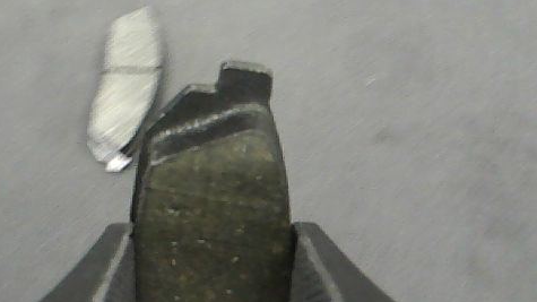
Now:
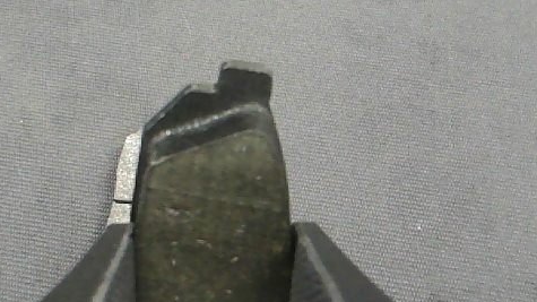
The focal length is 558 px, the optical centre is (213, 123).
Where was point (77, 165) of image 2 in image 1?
[70, 47]
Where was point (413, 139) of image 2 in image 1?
[363, 13]
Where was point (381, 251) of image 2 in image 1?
[336, 100]
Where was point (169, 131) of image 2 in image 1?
moved
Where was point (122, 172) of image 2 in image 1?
[110, 45]
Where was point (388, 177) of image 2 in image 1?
[341, 43]
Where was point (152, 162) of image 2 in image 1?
moved
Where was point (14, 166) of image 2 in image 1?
[14, 50]
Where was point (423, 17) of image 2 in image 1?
out of view
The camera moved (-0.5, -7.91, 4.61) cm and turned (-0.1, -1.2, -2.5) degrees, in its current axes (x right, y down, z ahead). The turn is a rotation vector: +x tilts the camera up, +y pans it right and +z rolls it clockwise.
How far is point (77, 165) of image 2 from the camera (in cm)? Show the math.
In image 1: (70, 47)
Lens distortion: small
Corrected for the turn = (70, 47) rotated by (0.1, 1.2, 2.5) degrees = (86, 41)
Shift in y = 41 - 165 = -124 px
Pixels from centre = 41 - 123 = -82 px
Depth = (focal length × move down - pixels from centre × move ahead) / shift = (558 × (-7.91) - (-82) × 4.61) / (-124) = (-4413.78 - (-378.02)) / (-124) = -4035.76 / (-124) = 32.5 cm
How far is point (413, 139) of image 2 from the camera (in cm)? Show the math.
In image 1: (363, 13)
Lens distortion: small
Corrected for the turn = (363, 13) rotated by (0.1, 1.2, 2.5) degrees = (380, 18)
Shift in y = 18 - 139 = -121 px
Pixels from centre = 18 - 123 = -105 px
Depth = (focal length × move down - pixels from centre × move ahead) / shift = (558 × (-7.91) - (-105) × 4.61) / (-121) = (-4413.78 - (-484.05)) / (-121) = -3929.73 / (-121) = 32.5 cm
